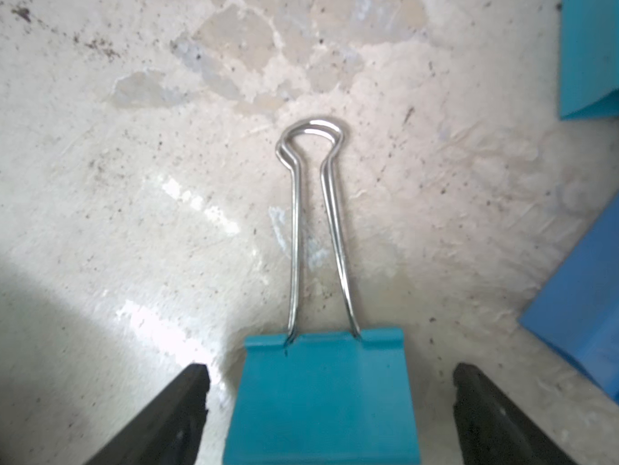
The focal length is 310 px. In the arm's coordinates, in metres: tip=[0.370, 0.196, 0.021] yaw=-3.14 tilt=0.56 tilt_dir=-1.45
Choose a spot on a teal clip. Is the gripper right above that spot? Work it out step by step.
Teal clip: at (322, 403)
Spot straight below the gripper: (332, 386)
Gap right in the picture ≈ -0.002 m
Gap up in the picture ≈ 0.000 m
Picture right, in the arm's axes = (cos(yaw), sin(yaw)) = (cos(-3.14), sin(-3.14)) = (-1.000, -0.002)
Picture up, in the arm's axes = (-sin(yaw), cos(yaw)) = (0.002, -1.000)
Move = gap right × picture right + gap up × picture up = -0.002 × (-1.000, -0.002) + 0.000 × (0.002, -1.000) = (0.002, 0.000) m
Target = tip + move = (0.370, 0.196) + (0.002, 0.000) = (0.372, 0.196) m
Length of the move = √(0.002² + 0.000²) = 0.002 m
Lined up (within 0.02 m)? 0.002 < 0.02, so yes
